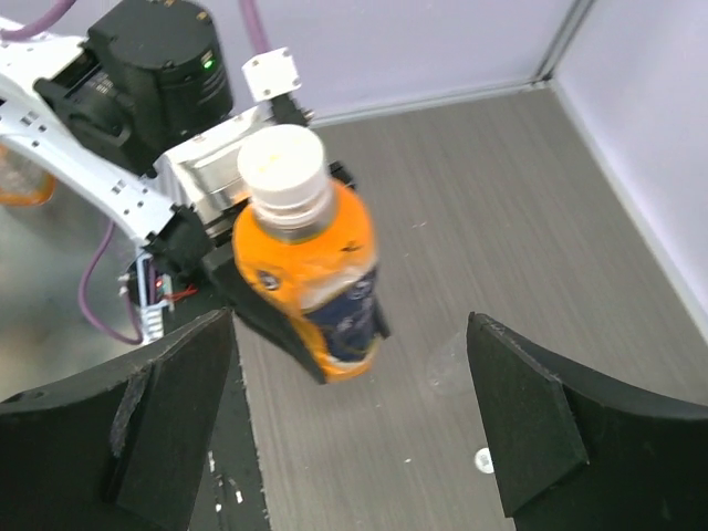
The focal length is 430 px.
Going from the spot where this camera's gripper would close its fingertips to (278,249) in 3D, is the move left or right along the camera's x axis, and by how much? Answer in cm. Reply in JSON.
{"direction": "left", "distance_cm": 2.8}

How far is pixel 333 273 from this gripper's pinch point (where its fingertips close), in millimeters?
38

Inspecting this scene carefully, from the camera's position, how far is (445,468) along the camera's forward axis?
0.576 metres

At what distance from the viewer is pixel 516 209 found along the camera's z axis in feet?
2.472

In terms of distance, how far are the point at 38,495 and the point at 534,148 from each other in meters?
0.882

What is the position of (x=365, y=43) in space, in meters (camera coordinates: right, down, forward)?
(0.017, -0.387, 0.752)

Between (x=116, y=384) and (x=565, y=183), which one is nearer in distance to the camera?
(x=116, y=384)

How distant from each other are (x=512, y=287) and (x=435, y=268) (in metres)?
0.127

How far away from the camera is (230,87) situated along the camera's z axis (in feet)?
0.877

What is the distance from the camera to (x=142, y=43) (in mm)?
226

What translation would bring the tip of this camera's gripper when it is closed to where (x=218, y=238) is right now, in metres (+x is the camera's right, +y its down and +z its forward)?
(-0.071, -0.032, 0.084)

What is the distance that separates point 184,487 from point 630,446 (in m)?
0.099

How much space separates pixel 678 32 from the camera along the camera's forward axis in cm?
65.0

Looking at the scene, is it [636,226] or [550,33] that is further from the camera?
[550,33]

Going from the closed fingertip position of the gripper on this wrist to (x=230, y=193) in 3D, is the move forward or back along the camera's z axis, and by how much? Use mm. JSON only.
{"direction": "forward", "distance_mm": 38}

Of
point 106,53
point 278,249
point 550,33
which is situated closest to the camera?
point 278,249

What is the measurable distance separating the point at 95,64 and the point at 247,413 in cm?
45.1

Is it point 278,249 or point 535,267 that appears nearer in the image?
point 278,249

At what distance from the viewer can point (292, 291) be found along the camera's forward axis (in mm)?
187

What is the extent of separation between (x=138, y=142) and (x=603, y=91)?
32.91 inches

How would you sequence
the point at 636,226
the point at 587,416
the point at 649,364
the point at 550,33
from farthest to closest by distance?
1. the point at 550,33
2. the point at 636,226
3. the point at 649,364
4. the point at 587,416

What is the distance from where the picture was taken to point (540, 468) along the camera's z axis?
0.291 ft

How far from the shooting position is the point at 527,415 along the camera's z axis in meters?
0.095

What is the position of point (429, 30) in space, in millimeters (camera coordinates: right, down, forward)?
(131, -416, 763)

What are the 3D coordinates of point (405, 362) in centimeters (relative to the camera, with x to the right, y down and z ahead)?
(7.3, 14.2, 63.2)

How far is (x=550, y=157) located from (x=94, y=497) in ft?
2.874

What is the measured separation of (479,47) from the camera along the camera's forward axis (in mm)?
827
